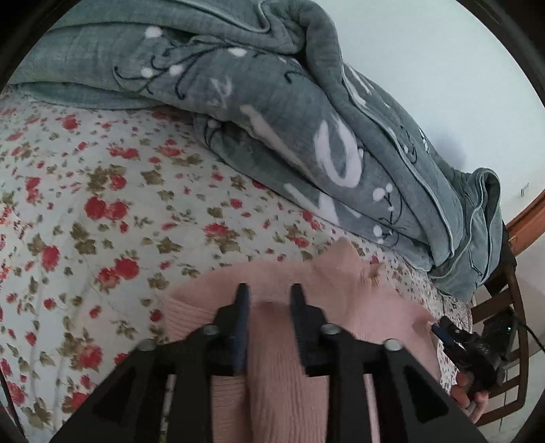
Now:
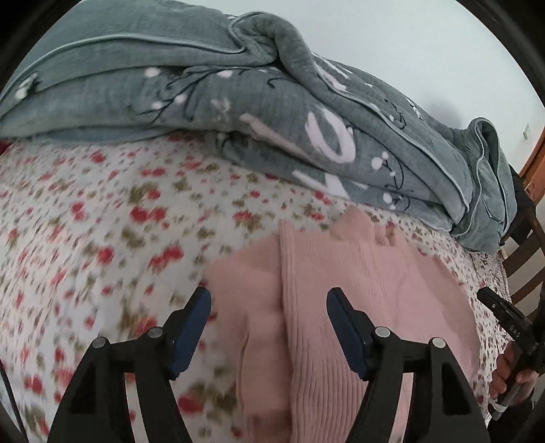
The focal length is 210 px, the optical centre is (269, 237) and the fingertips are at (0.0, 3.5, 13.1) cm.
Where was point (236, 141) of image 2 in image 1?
[227, 134]
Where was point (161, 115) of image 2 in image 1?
[150, 84]
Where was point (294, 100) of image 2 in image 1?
[310, 102]
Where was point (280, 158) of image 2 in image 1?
[273, 164]
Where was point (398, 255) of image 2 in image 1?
[376, 292]
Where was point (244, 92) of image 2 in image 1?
[253, 77]
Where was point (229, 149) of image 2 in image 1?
[218, 141]
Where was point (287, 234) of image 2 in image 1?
[264, 260]
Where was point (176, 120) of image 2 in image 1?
[165, 94]
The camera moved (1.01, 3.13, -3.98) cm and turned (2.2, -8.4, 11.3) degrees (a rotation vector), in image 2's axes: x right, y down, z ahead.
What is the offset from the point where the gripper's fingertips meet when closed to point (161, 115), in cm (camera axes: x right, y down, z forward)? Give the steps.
In image 1: (150, 84)
Lens distortion: too large to triangulate
Depth by eye ≈ 21.9 cm
Right of the camera ≈ -14.3 cm
Down from the camera ≈ -16.3 cm
Offset = (right, down, depth) − fingertips = (-14.3, -16.3, 21.9) − (0.0, 3.5, 13.1) = (-14.3, -19.8, 8.8) cm
Would closing now pinch that exact spot? no
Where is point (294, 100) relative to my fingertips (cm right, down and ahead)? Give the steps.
In image 1: (310, 102)
Lens distortion: too large to triangulate
Depth by eye ≈ 22.7 cm
Right of the camera ≈ 3.2 cm
Down from the camera ≈ -17.6 cm
Offset = (right, down, depth) − fingertips = (3.2, -17.6, 22.7) − (0.0, 3.5, 13.1) = (3.2, -21.1, 9.6) cm
Would closing now pinch that exact spot? no
